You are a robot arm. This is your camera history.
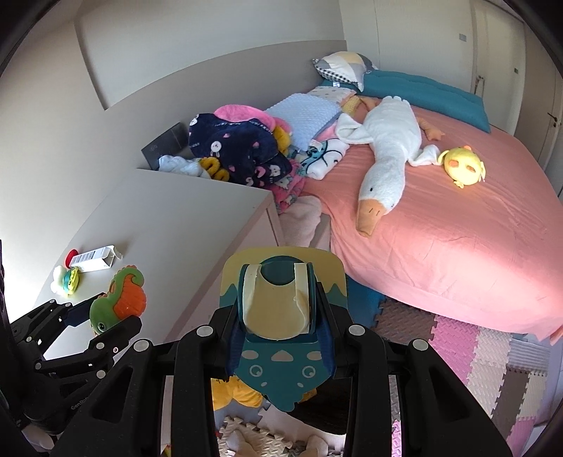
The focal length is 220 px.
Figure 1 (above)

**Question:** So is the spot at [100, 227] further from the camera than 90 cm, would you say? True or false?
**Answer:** false

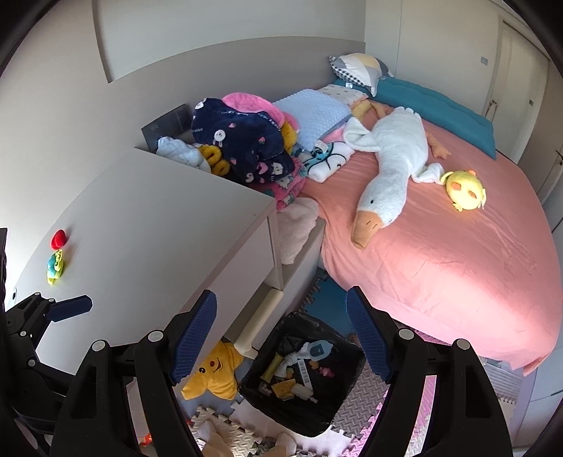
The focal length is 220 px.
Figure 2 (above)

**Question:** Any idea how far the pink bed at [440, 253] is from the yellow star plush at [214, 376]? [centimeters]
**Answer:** 94.0

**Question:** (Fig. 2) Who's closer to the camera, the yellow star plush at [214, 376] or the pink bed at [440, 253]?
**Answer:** pink bed

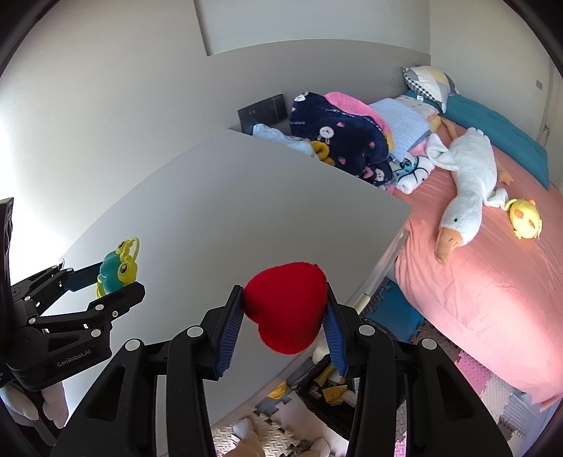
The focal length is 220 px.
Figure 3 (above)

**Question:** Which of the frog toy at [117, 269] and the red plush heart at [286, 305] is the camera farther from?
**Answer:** frog toy

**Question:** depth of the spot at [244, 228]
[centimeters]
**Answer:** 29.5

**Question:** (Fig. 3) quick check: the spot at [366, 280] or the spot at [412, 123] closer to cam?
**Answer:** spot at [366, 280]

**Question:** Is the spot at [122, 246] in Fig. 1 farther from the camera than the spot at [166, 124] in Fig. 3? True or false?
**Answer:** false

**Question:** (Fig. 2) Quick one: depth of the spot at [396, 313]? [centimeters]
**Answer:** 80.0

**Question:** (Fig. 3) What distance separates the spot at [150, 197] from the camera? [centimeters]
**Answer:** 38.3

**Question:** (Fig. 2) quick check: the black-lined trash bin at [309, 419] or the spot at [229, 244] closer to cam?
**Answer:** spot at [229, 244]

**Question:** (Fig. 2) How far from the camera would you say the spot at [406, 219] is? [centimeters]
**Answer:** 62.4

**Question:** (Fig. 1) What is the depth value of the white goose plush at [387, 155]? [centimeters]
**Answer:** 65.3

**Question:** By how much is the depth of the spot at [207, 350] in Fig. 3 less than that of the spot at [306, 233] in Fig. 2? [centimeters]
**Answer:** 56.3

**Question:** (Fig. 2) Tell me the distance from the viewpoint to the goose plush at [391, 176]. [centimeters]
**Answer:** 61.1

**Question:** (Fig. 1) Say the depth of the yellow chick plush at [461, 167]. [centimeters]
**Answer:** 59.3

